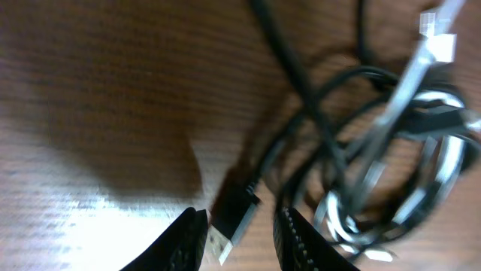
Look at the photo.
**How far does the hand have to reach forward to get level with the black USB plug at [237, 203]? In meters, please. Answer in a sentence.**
To be level with the black USB plug at [237, 203], the gripper must still advance 0.012 meters.

